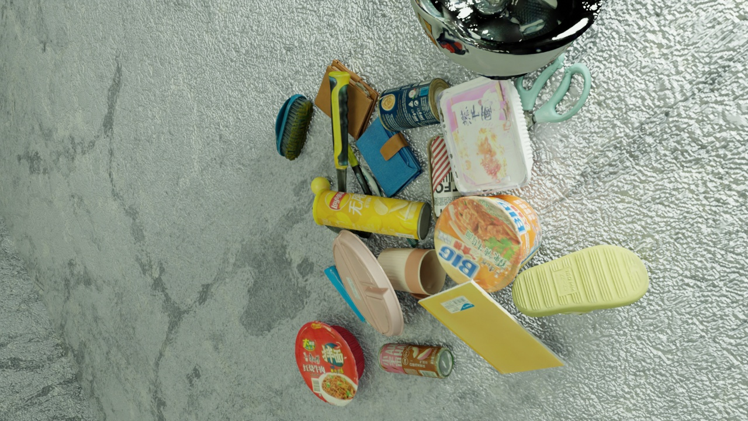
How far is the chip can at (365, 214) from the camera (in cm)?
99.1
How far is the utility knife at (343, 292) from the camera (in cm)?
115.2
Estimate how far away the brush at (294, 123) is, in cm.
113.7
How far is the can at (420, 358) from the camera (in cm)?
103.8
